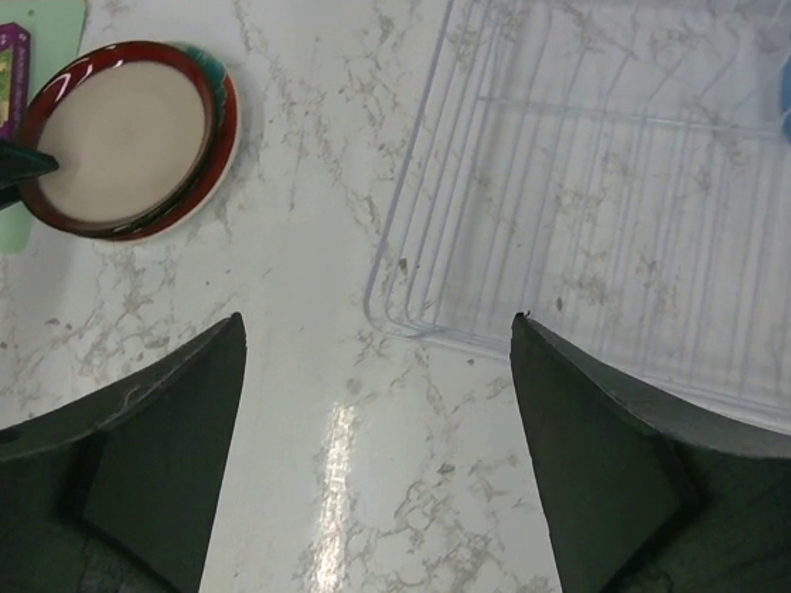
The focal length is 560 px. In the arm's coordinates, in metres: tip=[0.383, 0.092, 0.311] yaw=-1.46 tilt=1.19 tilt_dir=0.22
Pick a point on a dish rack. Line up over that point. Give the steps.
Dish rack: at (604, 183)
Where the gripper would land: (482, 396)
Error right in the picture ≈ 0.107 m
Error up in the picture ≈ 0.161 m
Picture right, in the arm's axes = (cos(yaw), sin(yaw)) = (cos(-1.46), sin(-1.46)) = (0.111, -0.994)
Picture up, in the arm's axes = (-sin(yaw), cos(yaw)) = (0.994, 0.111)
Move = error right * picture right + error up * picture up = 0.107 * (0.111, -0.994) + 0.161 * (0.994, 0.111) = (0.172, -0.088) m
New position = tip + move = (0.383, 0.092) + (0.172, -0.088) = (0.555, 0.004) m
Distance to move = sqrt(0.172^2 + (-0.088)^2) = 0.193 m
Already lined up (within 0.02 m)? 0.193 >= 0.02, so no
